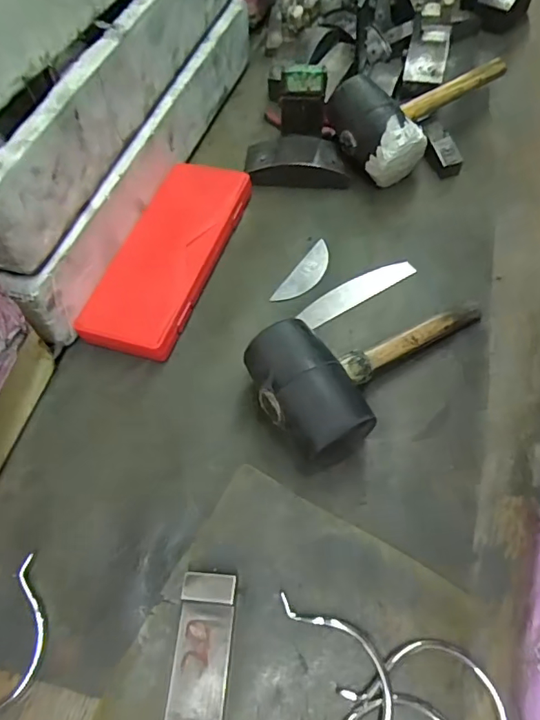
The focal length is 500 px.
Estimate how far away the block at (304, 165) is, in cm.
60.0
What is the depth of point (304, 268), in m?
0.531
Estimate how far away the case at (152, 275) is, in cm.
52.8
